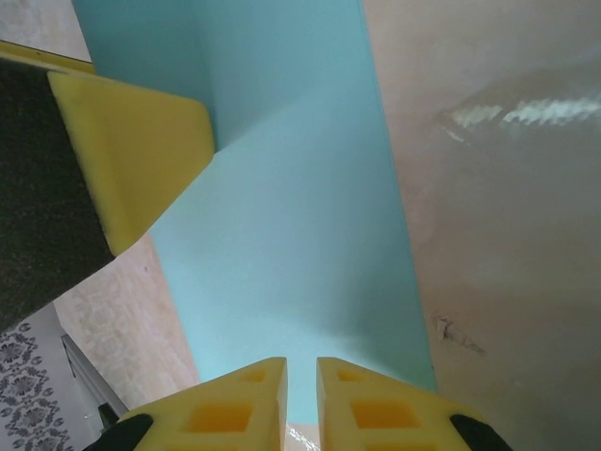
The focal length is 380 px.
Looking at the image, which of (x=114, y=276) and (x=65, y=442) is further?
(x=65, y=442)

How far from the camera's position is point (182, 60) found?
0.122 m

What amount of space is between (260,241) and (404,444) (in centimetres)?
7.8

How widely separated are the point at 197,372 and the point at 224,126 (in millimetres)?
135

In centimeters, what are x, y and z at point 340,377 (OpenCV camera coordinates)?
(0.8, 3.2, 7.9)

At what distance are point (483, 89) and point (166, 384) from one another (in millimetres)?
249

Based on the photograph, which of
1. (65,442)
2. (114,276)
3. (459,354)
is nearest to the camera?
(459,354)

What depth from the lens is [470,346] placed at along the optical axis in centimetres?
7.9

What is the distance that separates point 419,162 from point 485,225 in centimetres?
1.8

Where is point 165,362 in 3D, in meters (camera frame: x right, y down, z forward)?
(-0.084, 0.085, 0.232)

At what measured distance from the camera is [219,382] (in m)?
0.076

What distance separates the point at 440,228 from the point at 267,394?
0.047 m

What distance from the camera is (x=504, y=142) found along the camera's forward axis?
0.064 m

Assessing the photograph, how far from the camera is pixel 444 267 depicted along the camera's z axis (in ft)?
0.258

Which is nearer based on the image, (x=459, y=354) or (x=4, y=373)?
(x=459, y=354)

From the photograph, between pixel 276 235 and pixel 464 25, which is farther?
pixel 276 235

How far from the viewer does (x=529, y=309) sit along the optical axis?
68 mm

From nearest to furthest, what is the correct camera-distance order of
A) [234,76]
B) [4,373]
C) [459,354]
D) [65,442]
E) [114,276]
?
[459,354] → [234,76] → [114,276] → [4,373] → [65,442]

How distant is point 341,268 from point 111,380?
376 mm

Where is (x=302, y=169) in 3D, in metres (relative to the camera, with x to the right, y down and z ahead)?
(0.001, -0.015, 0.101)

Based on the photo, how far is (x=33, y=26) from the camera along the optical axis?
252 mm

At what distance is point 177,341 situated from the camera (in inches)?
8.10

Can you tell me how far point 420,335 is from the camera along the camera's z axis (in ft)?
0.286
